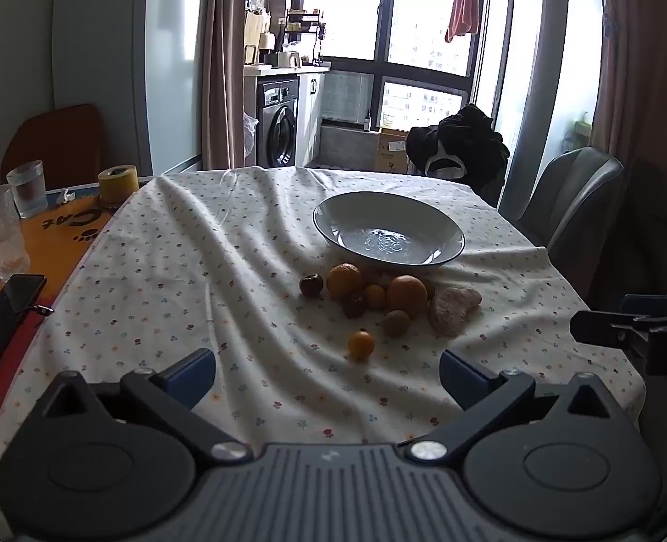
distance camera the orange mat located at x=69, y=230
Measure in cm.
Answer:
44.6 centimetres.
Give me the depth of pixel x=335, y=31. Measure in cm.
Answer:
248.8 centimetres.
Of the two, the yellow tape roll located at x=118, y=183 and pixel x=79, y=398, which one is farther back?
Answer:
The yellow tape roll located at x=118, y=183.
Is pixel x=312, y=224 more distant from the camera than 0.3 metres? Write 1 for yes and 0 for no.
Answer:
1
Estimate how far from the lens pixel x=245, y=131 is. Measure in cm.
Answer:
153.6 centimetres.
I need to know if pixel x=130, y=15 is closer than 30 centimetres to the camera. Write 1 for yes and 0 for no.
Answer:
0
